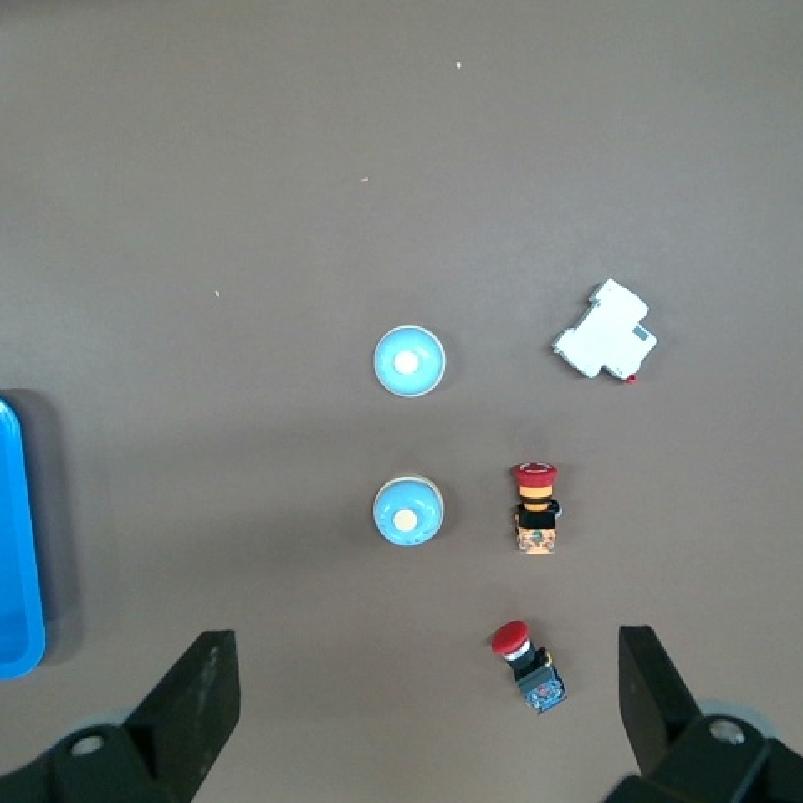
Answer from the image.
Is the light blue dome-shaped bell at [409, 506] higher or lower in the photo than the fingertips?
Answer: In the photo, the light blue dome-shaped bell at [409, 506] appears higher than the fingertips.
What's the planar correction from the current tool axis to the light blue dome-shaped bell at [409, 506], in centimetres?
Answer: Move 4 centimetres to the left and 8 centimetres down.
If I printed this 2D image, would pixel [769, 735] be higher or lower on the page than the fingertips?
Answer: In the 2D image, pixel [769, 735] appears lower than the fingertips.
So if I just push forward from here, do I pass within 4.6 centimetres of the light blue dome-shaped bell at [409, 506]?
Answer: no
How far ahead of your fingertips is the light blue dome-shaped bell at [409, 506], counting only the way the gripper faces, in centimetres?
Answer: Estimated 40 centimetres.
